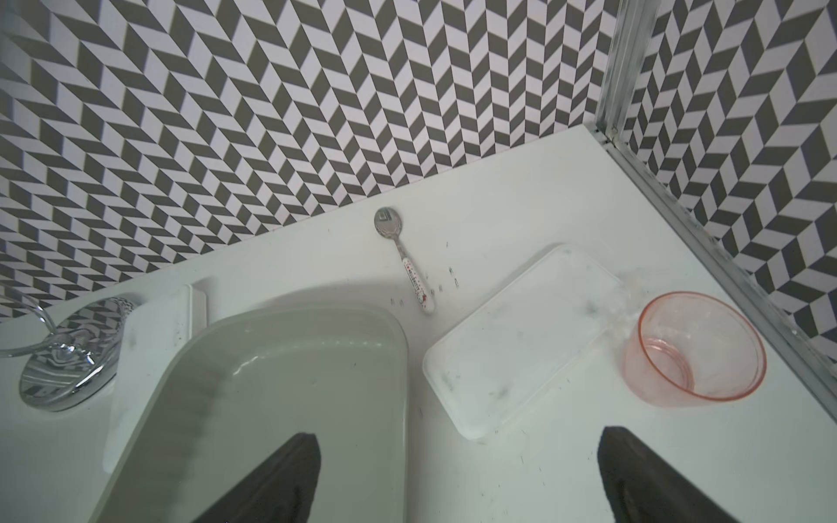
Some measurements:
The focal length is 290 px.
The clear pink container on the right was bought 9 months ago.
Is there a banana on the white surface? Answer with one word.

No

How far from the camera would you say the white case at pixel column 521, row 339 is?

Estimated at 0.288 m.

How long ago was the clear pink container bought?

It was bought 9 months ago.

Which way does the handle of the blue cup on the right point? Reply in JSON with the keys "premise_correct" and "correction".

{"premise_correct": false, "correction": "The cup on the right is pink and see-through, not blue, and no handle is visible on it."}

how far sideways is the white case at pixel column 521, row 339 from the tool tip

Probably 0.080 m to the right.

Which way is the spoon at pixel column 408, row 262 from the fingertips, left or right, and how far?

That's 0.040 m to the left.

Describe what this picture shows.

A robot's gripper is over a white surface holding a greenish-grey tray, a small spoon, flat white objects, a clear pink cup and some shiny metal items, with zigzag-patterned walls behind.

